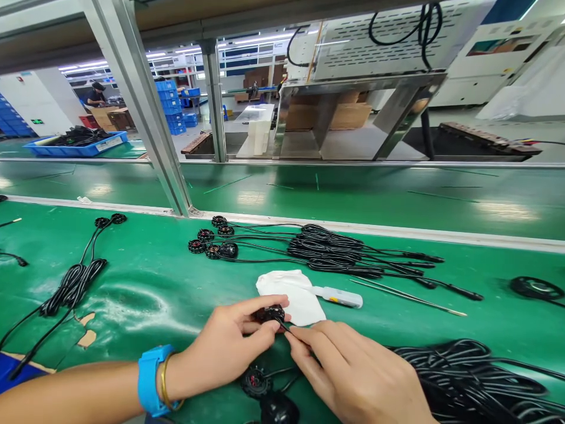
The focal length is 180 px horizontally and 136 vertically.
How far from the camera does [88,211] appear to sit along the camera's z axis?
0.42 m

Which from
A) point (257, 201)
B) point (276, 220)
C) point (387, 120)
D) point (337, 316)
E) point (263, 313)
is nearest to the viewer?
point (263, 313)

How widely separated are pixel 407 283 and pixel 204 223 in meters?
0.41

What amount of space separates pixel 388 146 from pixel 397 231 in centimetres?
47.4

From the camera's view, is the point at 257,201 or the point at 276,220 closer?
the point at 276,220

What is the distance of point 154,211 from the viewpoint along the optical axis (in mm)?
451

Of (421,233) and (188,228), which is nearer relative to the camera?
(188,228)

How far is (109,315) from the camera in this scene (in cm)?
22.5

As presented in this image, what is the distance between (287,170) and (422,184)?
461 mm

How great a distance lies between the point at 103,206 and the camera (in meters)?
0.44

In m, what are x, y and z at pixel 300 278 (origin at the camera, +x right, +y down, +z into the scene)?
(0.028, 0.151, 0.349)

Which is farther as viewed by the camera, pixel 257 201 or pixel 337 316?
pixel 257 201

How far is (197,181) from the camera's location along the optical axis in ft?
2.06

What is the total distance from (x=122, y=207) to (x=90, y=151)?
0.76 meters

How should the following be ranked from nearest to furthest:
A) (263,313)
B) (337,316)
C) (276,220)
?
1. (263,313)
2. (337,316)
3. (276,220)

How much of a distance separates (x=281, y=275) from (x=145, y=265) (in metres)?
0.27

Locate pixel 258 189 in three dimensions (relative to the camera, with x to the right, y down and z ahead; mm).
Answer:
(-98, -126, 801)

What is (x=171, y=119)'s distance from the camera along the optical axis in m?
3.04

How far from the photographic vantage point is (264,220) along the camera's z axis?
1.581ft

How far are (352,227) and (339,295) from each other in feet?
0.73

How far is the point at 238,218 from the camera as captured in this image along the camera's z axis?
47.2cm

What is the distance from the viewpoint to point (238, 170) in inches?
29.57

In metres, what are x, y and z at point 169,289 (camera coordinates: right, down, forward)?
(-0.194, 0.186, 0.285)
